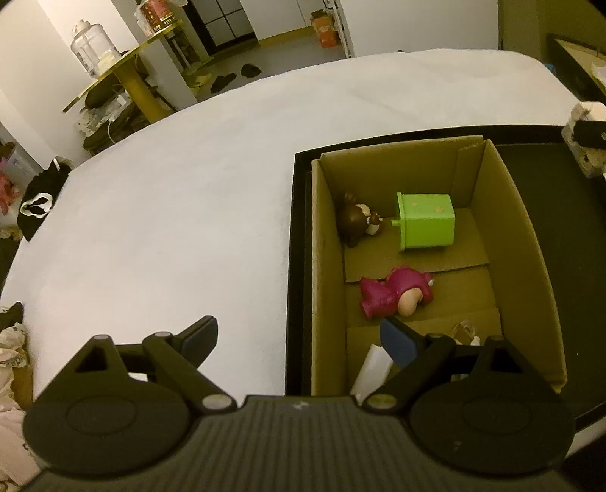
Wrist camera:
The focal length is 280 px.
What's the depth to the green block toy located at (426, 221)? Maybe 20.7 centimetres.
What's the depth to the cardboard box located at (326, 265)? Maybe 18.6 centimetres.
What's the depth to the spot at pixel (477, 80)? Maybe 36.7 centimetres.
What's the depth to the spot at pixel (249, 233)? Maybe 33.4 centimetres.
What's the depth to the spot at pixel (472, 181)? Maybe 21.6 centimetres.
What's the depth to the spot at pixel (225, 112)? Maybe 54.1 centimetres.
